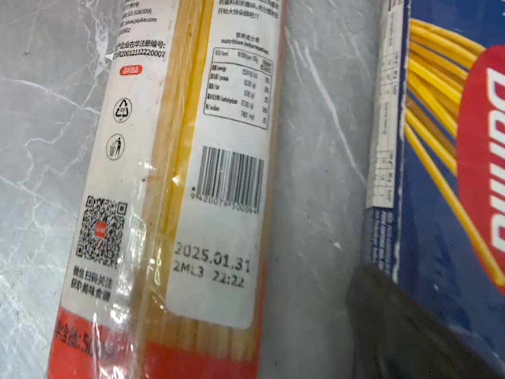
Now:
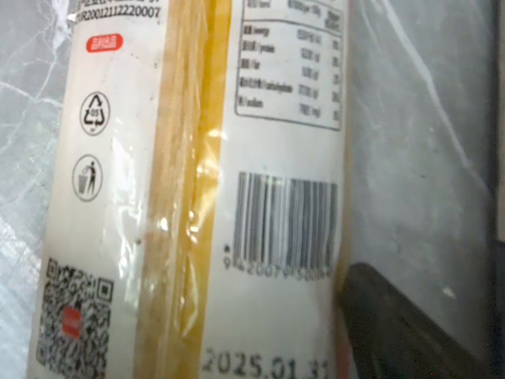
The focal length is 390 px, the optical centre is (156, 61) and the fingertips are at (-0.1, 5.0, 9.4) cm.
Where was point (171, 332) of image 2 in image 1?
[158, 232]
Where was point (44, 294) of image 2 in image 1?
[83, 217]
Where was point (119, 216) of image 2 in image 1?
[133, 167]
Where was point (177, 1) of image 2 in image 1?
[175, 48]
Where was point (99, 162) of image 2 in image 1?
[123, 138]
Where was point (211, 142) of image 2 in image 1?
[189, 128]
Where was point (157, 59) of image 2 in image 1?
[161, 81]
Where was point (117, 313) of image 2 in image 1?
[128, 220]
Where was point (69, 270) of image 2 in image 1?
[100, 200]
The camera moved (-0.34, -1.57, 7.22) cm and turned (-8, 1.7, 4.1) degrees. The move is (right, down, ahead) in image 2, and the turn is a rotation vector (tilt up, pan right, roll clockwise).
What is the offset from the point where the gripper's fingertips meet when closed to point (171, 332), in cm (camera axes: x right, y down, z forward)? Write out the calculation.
Same point in image 1: (158, 232)
Lens distortion: small
Without the rotation = (158, 232) rotated by (8, -1.7, -4.1) degrees = (156, 170)
Parallax in y = 170 - 332 = -162 px
Pixels from centre = 170 - 61 = 109 px
Depth = (focal length * move down - pixels from centre * move ahead) / parallax = (390 * (-1.57) - 109 * 7.22) / (-162) = (-612.3 - 786.98) / (-162) = -1399.28 / (-162) = 8.6 cm
Right of the camera ≈ 0.3 cm
Down from the camera ≈ 5.6 cm
Offset = (right, down, depth) - fingertips = (0.3, 5.6, 8.6) - (-0.1, 5.0, 9.4) = (0.4, 0.6, -0.8) cm
Between the fingers? yes
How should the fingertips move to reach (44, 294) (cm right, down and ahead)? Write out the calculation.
Same point in image 1: (83, 217)
Lens distortion: small
Without the rotation = (83, 217) rotated by (8, -1.7, -4.1) degrees = (84, 162)
Parallax in y = 162 - 294 = -132 px
Pixels from centre = 162 - 61 = 101 px
Depth = (focal length * move down - pixels from centre * move ahead) / parallax = (390 * (-1.57) - 101 * 7.22) / (-132) = (-612.3 - 729.22) / (-132) = -1341.52 / (-132) = 10.2 cm
Right of the camera ≈ -2.9 cm
Down from the camera ≈ 5.7 cm
Offset = (right, down, depth) - fingertips = (-2.9, 5.7, 10.2) - (-0.1, 5.0, 9.4) = (-2.8, 0.7, 0.8) cm
Between the fingers? maybe
